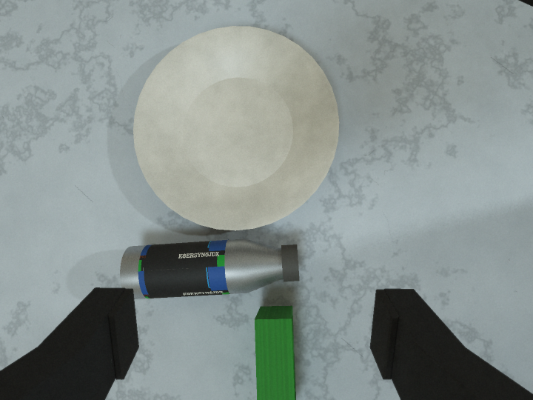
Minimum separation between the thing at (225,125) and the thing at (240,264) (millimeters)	7
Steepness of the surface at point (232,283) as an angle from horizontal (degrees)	32
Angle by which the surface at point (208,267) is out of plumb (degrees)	85
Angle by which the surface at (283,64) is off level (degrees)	30
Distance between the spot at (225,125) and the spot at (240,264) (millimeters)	130
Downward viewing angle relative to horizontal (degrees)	84
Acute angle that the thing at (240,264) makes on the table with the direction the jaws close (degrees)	4
